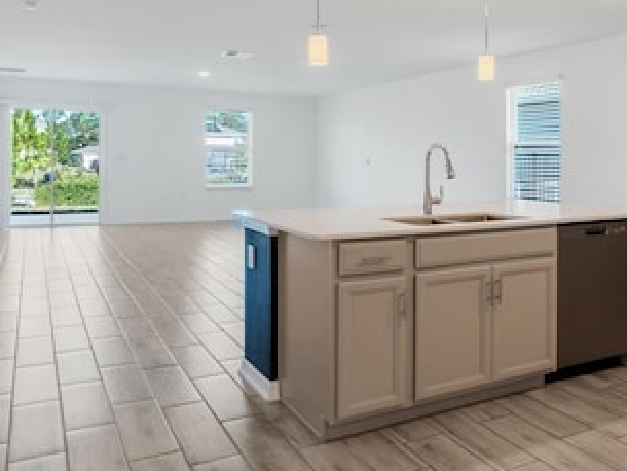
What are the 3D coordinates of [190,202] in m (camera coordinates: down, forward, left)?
(-0.62, 11.05, 2.13)

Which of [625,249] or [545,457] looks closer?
[545,457]

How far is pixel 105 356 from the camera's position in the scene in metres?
3.92

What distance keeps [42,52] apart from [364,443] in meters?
6.45

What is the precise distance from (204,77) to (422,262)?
23.5 ft

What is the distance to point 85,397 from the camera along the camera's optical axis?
3.29 metres

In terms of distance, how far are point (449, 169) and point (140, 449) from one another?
6.84 ft

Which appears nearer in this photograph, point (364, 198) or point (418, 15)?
point (418, 15)

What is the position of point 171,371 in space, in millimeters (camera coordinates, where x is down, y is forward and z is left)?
(748, 3633, 779)

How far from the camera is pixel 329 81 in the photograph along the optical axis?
30.9 feet

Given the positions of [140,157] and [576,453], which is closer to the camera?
[576,453]

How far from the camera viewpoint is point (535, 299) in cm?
308

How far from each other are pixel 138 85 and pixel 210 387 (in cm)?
797

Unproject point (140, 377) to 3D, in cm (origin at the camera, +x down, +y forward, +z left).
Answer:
(76, 355, 93)

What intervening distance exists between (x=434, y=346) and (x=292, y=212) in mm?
1056

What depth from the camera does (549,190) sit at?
6.47 meters

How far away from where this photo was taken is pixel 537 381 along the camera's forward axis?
320 centimetres

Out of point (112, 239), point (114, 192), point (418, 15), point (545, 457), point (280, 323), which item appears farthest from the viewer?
point (114, 192)

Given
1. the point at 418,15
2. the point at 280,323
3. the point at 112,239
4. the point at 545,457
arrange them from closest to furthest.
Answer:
the point at 545,457 < the point at 280,323 < the point at 418,15 < the point at 112,239

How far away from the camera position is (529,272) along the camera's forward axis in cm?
304

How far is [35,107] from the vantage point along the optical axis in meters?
9.98

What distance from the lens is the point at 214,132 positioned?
11.2m

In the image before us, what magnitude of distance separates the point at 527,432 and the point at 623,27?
4111 mm
